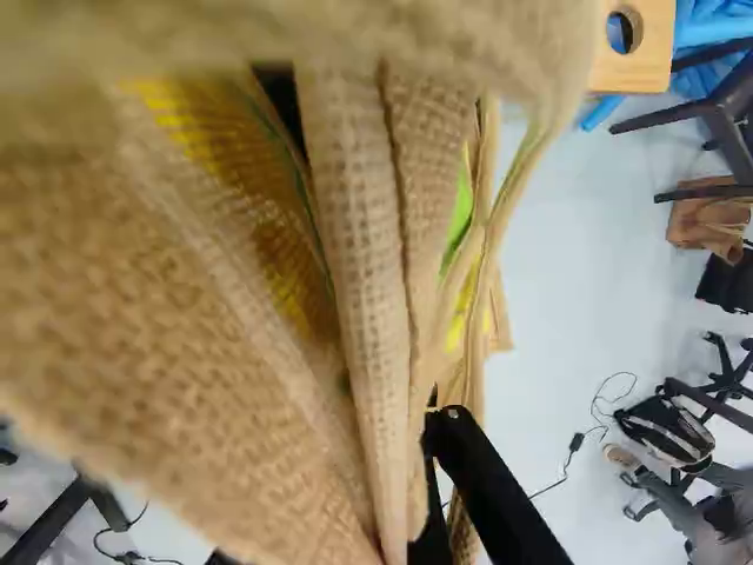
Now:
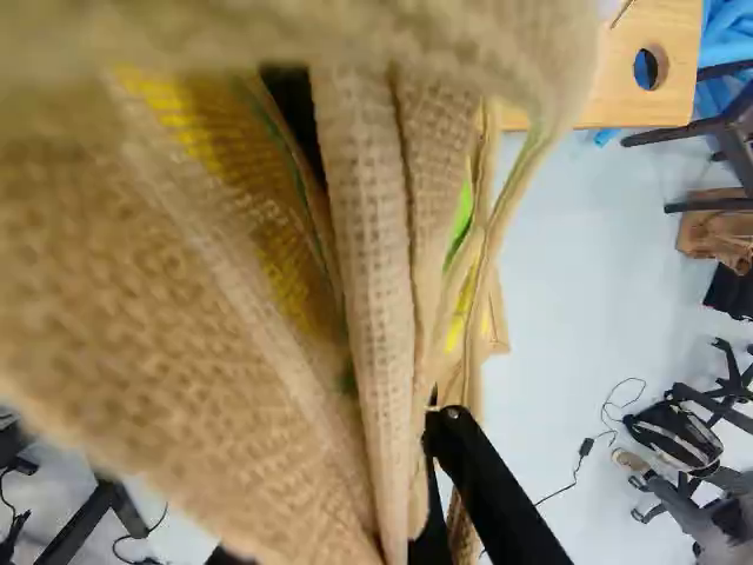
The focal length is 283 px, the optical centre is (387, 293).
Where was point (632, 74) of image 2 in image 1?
[606, 38]
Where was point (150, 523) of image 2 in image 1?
[130, 516]
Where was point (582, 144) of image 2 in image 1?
[573, 130]
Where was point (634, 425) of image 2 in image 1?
[625, 420]
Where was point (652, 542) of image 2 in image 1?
[645, 540]
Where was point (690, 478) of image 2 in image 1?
[683, 475]
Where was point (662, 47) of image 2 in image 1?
[637, 11]
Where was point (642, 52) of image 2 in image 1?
[617, 16]
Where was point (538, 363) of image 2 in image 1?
[526, 355]
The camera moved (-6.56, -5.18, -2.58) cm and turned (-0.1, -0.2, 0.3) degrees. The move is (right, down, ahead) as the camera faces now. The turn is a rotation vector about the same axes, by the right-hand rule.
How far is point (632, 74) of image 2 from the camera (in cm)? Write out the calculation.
Same point in image 1: (606, 38)
Lens distortion: too large to triangulate
Depth by eye ≈ 49.9 cm
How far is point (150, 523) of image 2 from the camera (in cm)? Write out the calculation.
Same point in image 1: (130, 516)
Lens distortion: too large to triangulate
Depth by eye ≈ 145.8 cm
